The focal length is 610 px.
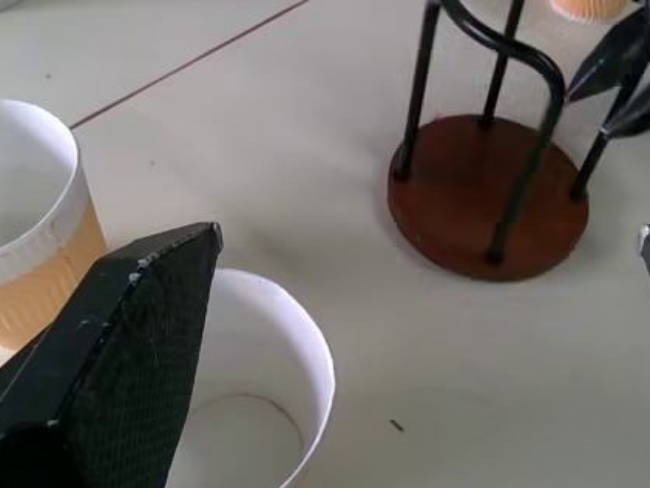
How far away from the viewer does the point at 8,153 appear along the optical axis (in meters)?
0.228

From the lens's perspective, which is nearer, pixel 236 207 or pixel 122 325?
pixel 122 325

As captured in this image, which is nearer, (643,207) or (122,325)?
(122,325)

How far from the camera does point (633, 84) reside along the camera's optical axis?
0.802ft

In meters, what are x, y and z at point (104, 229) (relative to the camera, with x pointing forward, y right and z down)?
(0.300, -0.105, -0.008)

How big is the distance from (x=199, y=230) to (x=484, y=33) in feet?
0.441

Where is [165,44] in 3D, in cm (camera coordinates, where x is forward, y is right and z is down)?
(37.4, -9.8, -12.3)

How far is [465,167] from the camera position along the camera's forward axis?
308mm

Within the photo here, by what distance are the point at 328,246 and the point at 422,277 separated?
47mm

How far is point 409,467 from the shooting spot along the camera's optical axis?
0.242m

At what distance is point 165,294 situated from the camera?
82 mm

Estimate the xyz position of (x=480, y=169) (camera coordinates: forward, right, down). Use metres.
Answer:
(0.307, 0.080, -0.039)

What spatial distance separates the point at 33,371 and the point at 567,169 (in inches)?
11.39

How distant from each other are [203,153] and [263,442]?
0.155 m

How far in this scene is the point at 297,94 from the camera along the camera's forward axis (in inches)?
13.81

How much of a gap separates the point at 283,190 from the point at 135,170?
77 mm

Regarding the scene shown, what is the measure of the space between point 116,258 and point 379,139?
0.870ft

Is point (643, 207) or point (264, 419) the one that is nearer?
point (264, 419)

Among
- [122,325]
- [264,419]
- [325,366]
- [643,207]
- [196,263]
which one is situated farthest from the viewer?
[643,207]

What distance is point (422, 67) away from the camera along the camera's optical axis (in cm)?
25.0

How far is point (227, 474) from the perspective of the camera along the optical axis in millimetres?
240

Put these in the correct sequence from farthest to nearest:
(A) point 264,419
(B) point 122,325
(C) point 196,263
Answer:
(A) point 264,419 → (C) point 196,263 → (B) point 122,325

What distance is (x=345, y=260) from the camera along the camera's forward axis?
0.293 meters
